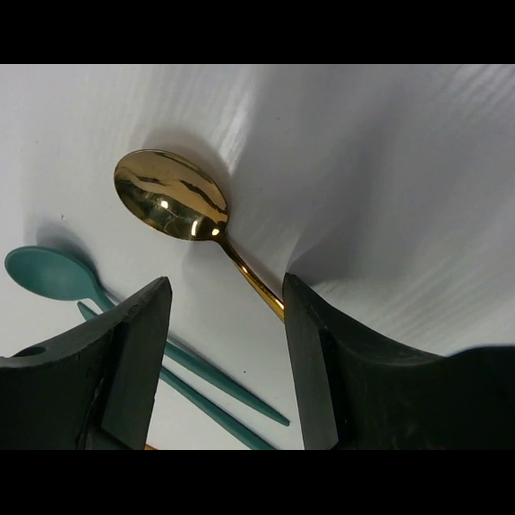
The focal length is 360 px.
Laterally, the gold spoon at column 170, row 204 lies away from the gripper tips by 2.0 centimetres left.
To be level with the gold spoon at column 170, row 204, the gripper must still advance 1.1 centimetres.
